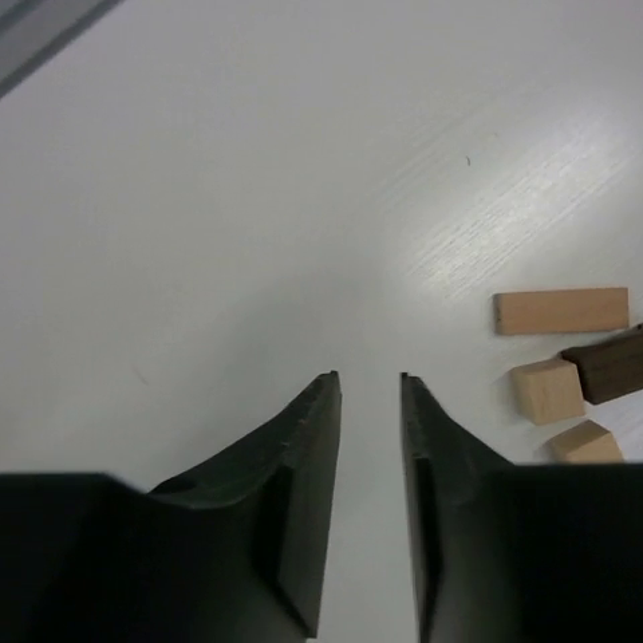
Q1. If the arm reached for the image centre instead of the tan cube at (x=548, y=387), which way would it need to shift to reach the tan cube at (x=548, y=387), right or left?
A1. right

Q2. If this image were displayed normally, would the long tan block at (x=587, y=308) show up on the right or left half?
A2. right

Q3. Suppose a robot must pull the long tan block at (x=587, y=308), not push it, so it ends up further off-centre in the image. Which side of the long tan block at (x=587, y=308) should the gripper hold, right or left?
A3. right

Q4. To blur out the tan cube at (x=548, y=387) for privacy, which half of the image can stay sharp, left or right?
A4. left

